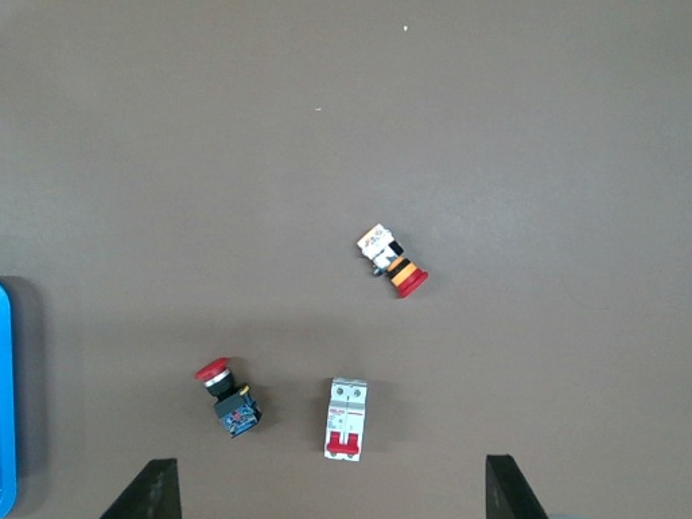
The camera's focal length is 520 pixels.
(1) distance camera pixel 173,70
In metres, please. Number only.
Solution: 0.571
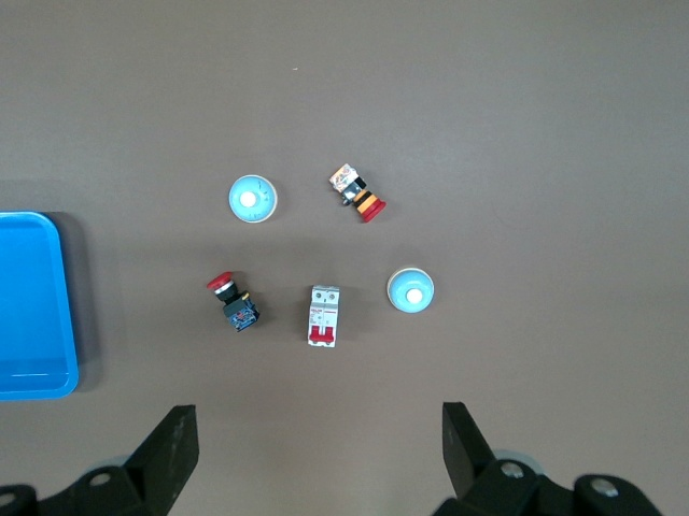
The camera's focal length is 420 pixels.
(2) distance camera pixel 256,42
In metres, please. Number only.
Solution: 0.536
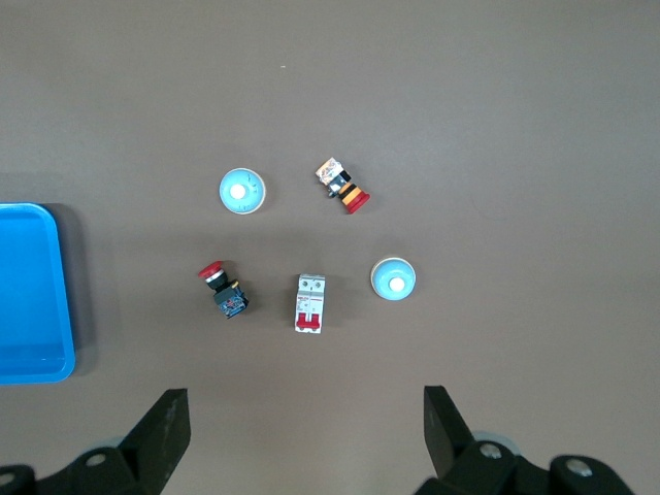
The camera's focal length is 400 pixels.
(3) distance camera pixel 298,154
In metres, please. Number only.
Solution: 0.561
